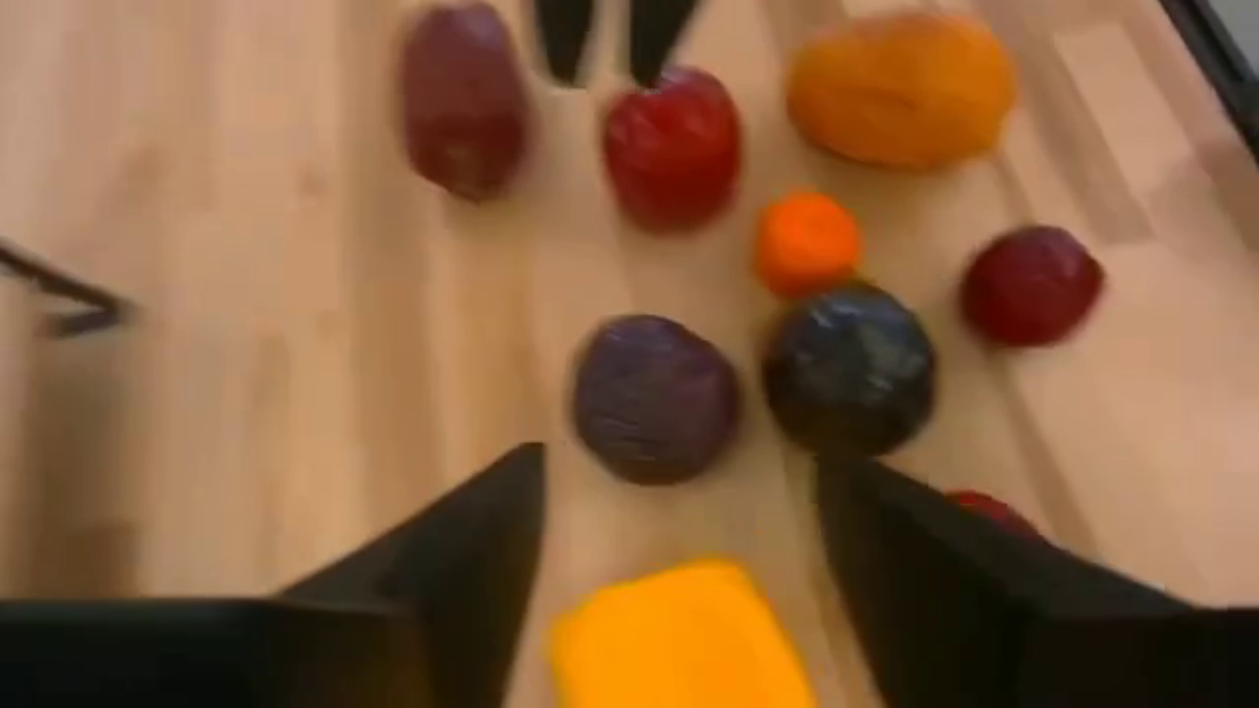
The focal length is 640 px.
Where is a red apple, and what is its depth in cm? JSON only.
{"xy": [671, 128], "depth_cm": 24.3}
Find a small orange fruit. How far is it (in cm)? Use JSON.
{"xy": [807, 238], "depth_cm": 24.8}
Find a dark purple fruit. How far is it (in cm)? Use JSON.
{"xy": [658, 402], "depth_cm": 21.4}
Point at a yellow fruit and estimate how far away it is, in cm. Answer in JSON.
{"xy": [901, 79], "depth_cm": 24.5}
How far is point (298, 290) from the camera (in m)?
0.297
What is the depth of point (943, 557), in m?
0.070
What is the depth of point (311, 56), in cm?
34.2
